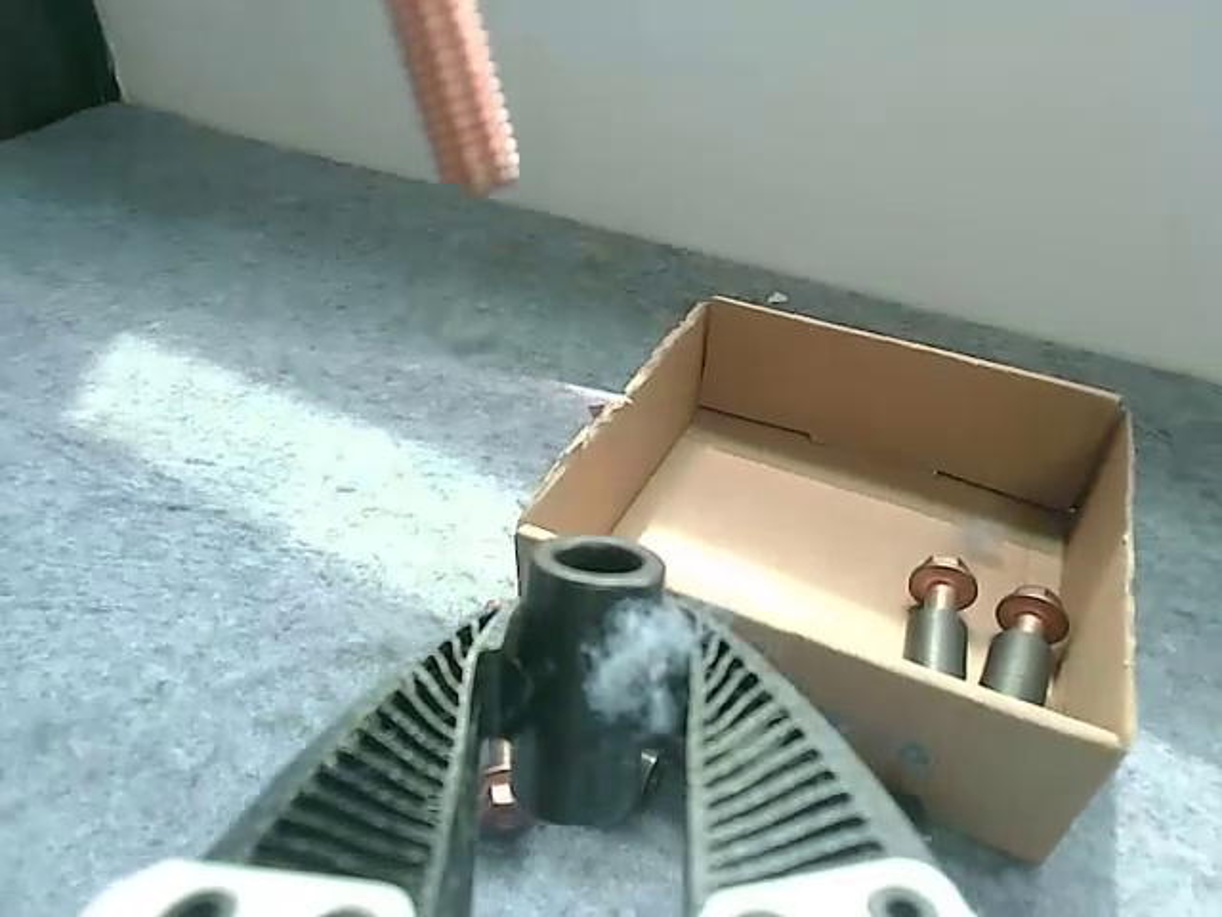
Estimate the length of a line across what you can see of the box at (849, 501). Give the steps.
Actual size ≈ 16.9 cm
Edges: (636, 376), (1133, 669)
Size in the image = √((1133 − 636)² + (669 − 376)²) = 577 px
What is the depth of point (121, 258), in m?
0.466
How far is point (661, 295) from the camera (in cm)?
45.6
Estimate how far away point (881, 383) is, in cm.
32.6
